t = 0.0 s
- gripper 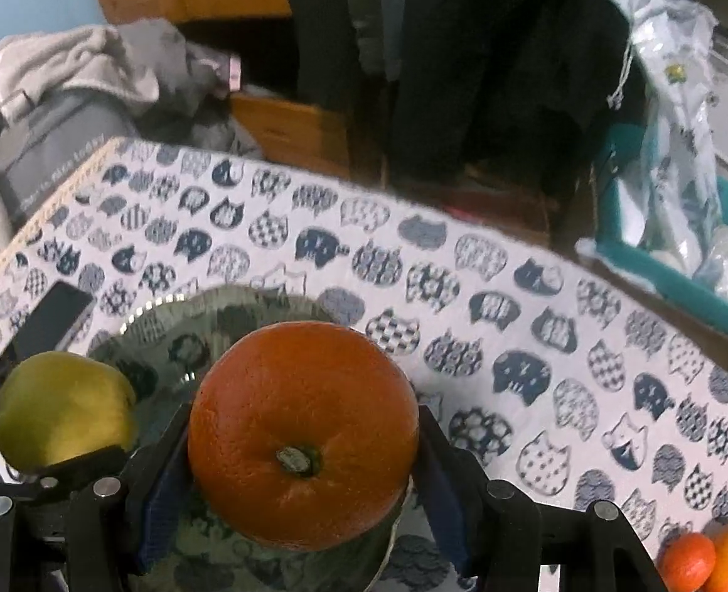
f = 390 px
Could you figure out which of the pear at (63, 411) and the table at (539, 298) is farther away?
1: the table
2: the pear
1
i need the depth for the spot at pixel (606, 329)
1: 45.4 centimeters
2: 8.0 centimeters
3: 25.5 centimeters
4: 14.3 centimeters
3
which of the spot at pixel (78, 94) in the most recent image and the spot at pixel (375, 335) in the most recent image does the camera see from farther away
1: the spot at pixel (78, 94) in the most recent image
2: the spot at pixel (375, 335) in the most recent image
1
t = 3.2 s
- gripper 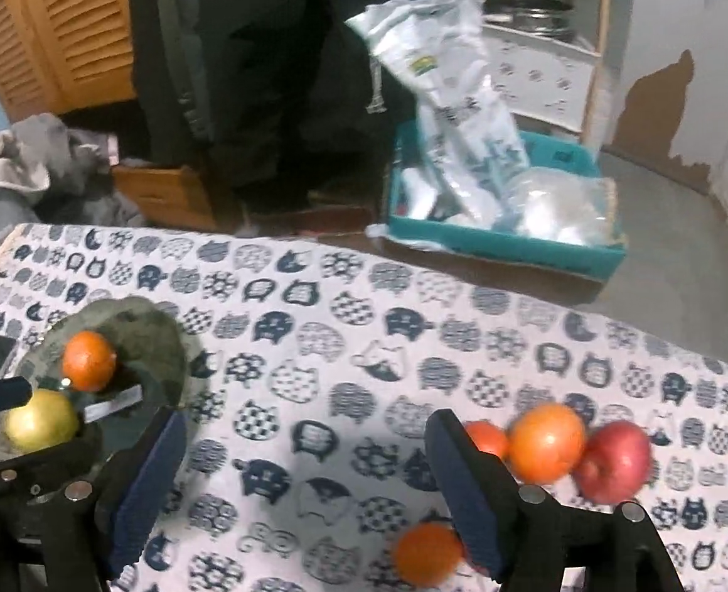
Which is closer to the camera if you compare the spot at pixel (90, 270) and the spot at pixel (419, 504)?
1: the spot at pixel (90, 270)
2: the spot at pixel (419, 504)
2
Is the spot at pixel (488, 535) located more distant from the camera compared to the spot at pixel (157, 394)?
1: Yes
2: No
2
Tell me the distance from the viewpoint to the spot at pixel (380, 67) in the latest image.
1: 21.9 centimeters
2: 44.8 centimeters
2
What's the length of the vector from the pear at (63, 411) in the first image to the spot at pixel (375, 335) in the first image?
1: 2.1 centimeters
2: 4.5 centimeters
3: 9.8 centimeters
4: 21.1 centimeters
4
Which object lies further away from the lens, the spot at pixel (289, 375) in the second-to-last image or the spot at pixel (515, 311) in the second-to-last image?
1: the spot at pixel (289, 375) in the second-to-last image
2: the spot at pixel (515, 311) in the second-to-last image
2
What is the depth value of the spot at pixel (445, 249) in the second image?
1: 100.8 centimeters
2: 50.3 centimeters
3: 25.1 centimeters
2
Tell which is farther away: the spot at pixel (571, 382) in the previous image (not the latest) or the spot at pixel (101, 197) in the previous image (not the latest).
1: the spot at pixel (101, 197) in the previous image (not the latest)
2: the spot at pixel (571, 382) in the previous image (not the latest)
1
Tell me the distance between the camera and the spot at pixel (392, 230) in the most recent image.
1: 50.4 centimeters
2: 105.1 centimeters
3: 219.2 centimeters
1
